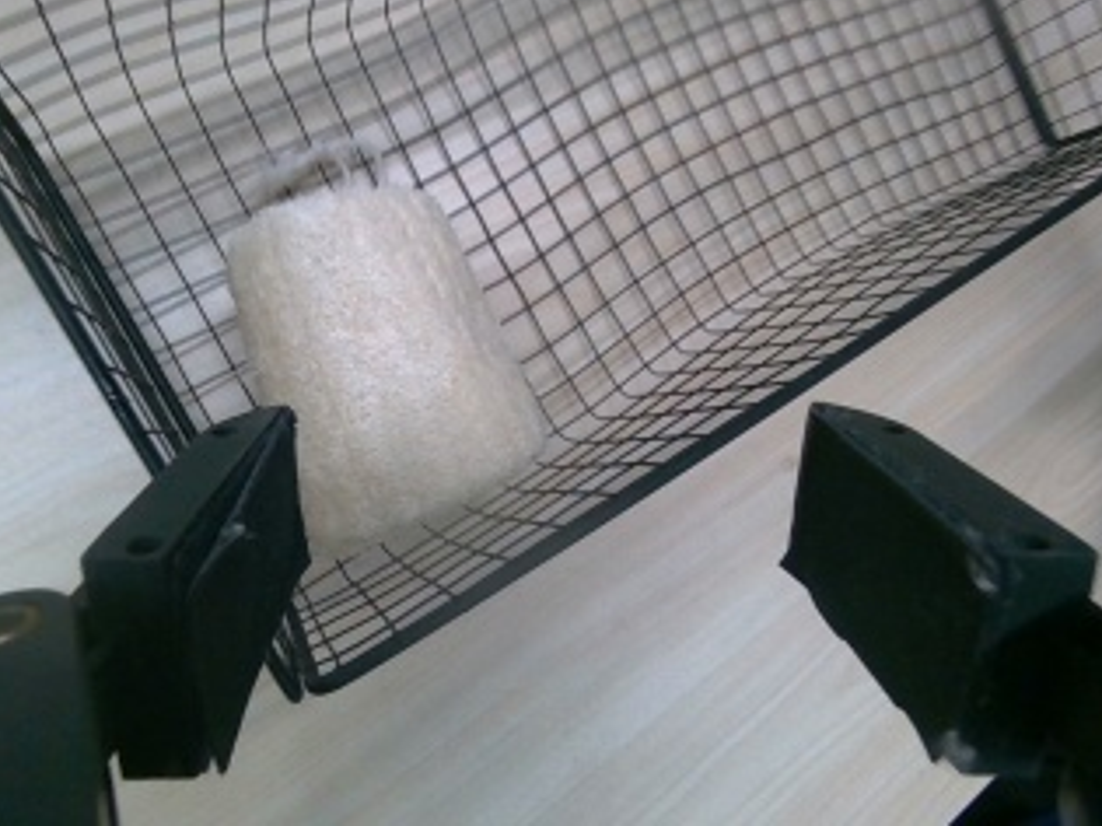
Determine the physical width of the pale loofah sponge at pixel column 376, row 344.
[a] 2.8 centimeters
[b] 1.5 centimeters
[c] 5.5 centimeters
c
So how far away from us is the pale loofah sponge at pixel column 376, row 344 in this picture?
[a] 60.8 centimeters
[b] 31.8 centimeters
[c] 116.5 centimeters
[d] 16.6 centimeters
d
